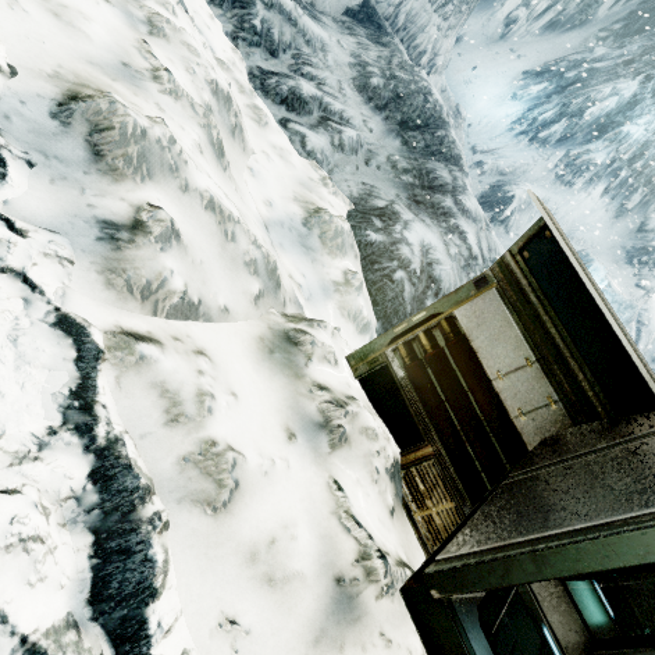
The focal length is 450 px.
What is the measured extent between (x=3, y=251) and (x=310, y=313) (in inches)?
193

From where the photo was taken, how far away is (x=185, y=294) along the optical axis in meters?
4.96

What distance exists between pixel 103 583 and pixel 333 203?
30.8ft

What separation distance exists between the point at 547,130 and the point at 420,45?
37.5 feet

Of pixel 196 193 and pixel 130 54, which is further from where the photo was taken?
pixel 130 54

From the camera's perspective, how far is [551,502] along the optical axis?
285cm

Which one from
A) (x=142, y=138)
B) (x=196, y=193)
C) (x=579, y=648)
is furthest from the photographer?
(x=196, y=193)

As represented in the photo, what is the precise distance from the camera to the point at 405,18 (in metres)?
19.8

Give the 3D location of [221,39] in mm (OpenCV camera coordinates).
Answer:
(-2623, -6996, 11238)

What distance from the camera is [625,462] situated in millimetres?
3049

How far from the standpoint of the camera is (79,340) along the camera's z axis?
3.71 m

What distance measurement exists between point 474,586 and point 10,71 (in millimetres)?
6265

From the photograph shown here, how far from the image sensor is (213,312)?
549cm

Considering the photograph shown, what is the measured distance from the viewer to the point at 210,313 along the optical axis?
5.43m

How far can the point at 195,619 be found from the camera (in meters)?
3.28

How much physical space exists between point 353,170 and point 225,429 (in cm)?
992

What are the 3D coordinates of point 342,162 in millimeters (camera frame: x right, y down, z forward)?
(370, -4430, 12383)

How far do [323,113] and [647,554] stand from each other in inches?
504

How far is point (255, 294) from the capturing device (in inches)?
251

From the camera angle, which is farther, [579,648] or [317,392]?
[317,392]

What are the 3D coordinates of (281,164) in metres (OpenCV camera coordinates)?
(-1.05, -3.56, 10.04)

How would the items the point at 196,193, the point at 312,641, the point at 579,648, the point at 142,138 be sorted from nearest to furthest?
the point at 579,648 < the point at 312,641 < the point at 142,138 < the point at 196,193

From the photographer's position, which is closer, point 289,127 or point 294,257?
point 294,257
